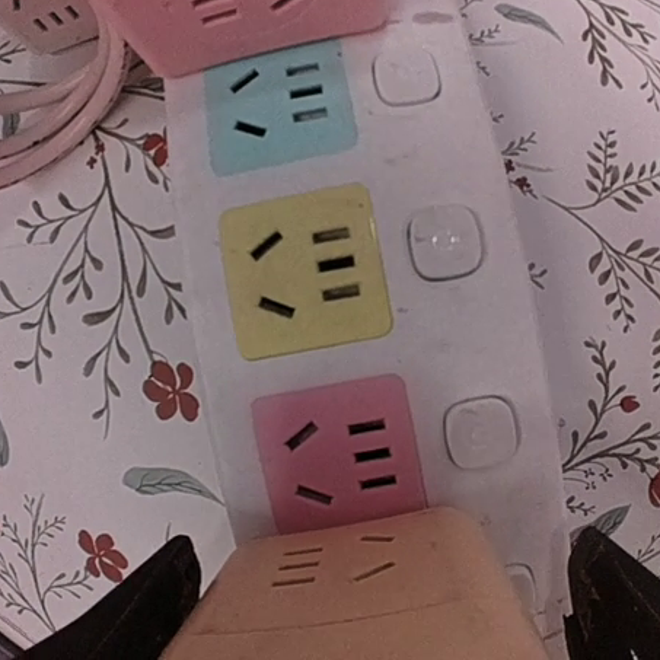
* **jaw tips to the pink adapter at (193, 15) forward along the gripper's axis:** 3.9 centimeters
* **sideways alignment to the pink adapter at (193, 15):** left: 3.9 centimeters
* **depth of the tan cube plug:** 6.6 centimeters
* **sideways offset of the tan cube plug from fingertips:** right: 0.3 centimeters
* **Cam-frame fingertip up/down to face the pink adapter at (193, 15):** up
